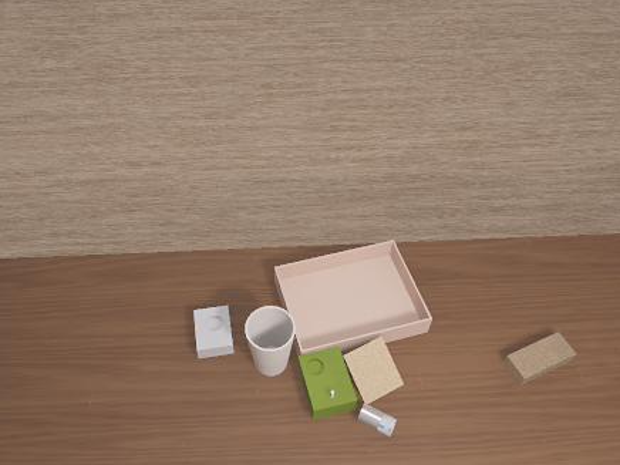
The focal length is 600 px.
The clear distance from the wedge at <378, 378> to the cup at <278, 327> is 7.9 cm.
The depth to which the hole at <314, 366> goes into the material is 0.6 cm.
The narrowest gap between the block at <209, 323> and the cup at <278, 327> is 3.1 cm.
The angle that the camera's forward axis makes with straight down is 38 deg.
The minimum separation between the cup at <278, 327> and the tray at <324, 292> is 1.3 cm.
